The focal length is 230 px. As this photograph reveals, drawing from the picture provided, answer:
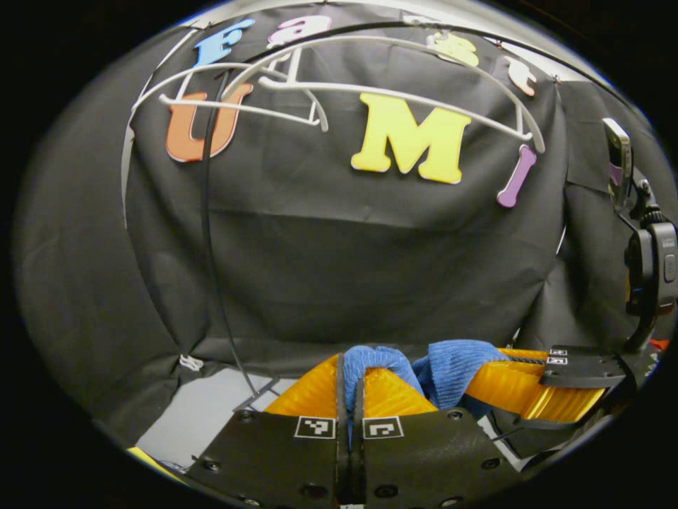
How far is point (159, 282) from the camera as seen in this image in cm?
63.1

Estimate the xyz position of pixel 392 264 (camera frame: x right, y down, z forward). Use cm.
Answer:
(15.9, 3.5, 66.1)

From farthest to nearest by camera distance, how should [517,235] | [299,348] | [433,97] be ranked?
[299,348]
[517,235]
[433,97]

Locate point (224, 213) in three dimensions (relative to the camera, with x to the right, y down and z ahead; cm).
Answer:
(-32.7, -13.5, 57.9)

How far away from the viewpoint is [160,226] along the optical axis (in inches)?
22.76

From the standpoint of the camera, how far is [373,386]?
9.6cm

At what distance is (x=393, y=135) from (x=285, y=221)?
392 mm

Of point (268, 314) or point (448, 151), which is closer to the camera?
point (448, 151)

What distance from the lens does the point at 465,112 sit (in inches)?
5.81

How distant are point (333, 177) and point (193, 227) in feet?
1.510

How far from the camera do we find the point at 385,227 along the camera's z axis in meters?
0.610

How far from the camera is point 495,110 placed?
44.7cm

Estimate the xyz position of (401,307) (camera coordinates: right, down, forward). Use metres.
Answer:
(0.213, 0.205, 0.733)

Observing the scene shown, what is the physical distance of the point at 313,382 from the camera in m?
0.097

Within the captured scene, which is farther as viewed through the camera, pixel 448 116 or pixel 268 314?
pixel 268 314

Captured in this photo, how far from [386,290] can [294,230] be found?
353 millimetres

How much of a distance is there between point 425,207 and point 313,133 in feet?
1.245

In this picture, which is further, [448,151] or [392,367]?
[448,151]

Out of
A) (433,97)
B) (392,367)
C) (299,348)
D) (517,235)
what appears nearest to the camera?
(392,367)

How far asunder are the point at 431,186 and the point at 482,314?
61.9cm

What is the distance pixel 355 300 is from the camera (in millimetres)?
706

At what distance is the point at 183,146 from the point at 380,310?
2.895 ft

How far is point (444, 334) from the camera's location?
800mm
